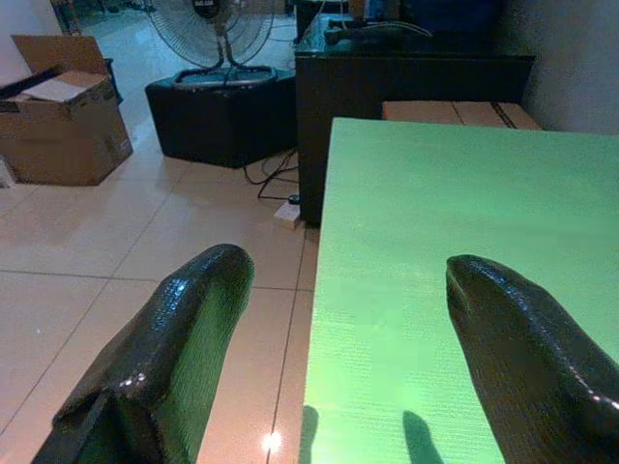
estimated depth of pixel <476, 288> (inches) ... 3
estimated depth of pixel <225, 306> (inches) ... 3
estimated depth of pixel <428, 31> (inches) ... 39
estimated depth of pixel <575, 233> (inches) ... 15
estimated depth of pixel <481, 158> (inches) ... 19
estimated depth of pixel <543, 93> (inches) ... 33
